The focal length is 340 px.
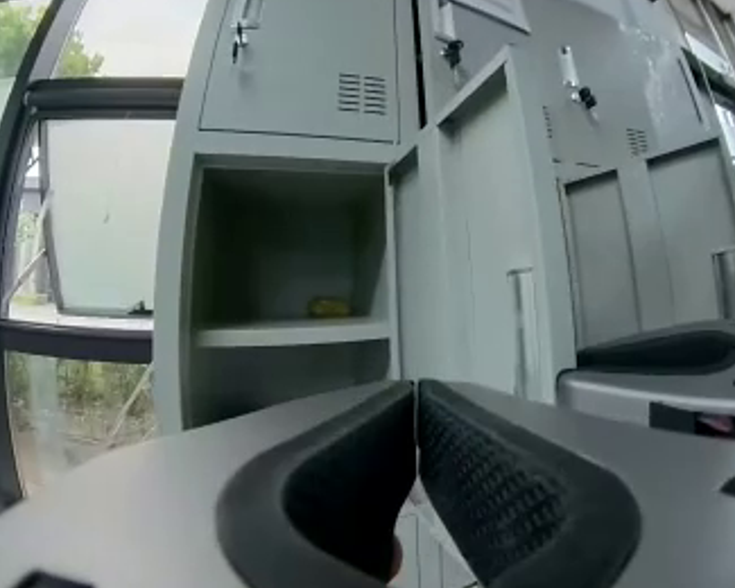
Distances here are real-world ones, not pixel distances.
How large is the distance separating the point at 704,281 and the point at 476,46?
48.4 cm

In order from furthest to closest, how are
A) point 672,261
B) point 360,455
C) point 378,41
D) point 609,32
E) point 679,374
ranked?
point 609,32
point 378,41
point 672,261
point 679,374
point 360,455

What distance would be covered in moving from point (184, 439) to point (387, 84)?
482 mm

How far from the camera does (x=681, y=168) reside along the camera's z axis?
321mm

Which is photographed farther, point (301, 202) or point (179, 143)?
point (301, 202)

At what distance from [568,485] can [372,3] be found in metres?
0.614

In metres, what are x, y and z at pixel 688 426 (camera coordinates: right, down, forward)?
(0.129, 0.064, 0.108)

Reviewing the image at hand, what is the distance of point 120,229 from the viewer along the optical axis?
1172 mm

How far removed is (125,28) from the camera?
3.459 ft

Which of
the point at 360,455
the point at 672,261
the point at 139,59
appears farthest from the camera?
the point at 139,59

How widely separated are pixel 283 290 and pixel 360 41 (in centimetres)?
51.8

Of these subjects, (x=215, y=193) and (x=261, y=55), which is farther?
(x=215, y=193)

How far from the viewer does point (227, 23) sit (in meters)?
0.379

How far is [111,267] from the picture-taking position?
3.904 ft

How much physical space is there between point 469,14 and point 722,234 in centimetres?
51.3

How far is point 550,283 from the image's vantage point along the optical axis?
173 millimetres

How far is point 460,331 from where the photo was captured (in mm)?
288

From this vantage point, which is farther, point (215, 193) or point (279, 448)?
point (215, 193)

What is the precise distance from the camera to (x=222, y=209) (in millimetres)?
538

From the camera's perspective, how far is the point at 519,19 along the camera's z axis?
47.1 cm

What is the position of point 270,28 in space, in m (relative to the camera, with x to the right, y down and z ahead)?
(-0.152, -0.367, 0.391)

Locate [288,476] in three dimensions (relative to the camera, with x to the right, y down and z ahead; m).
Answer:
(-0.016, 0.037, 0.069)

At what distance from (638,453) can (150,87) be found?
4.919 ft
